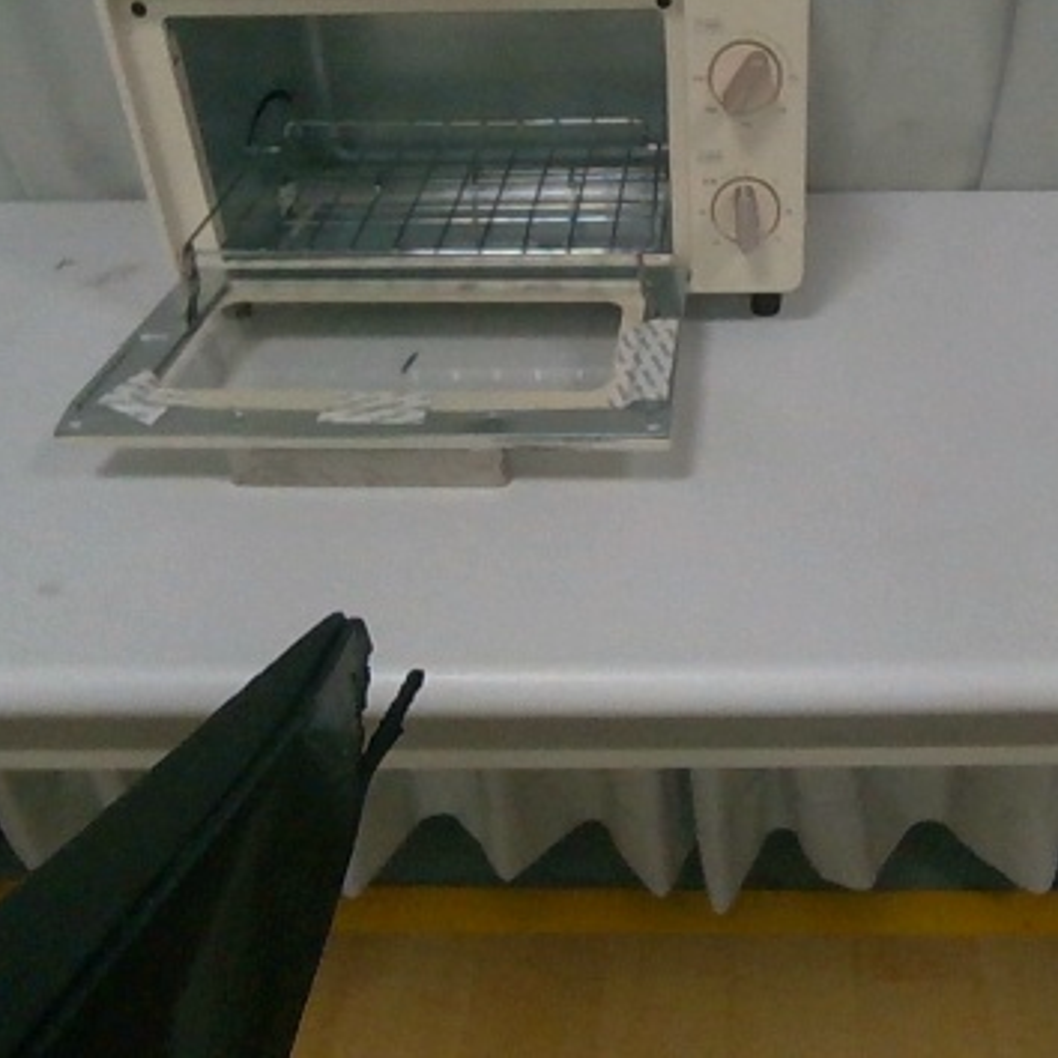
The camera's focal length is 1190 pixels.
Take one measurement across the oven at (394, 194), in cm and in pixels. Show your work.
Actual span ≈ 36.0 cm
Opposite edges: (147, 194), (802, 194)
Apparent span = 802 − 147 = 655 px
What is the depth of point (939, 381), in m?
0.644
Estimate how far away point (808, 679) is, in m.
0.450
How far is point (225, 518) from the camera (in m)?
0.535
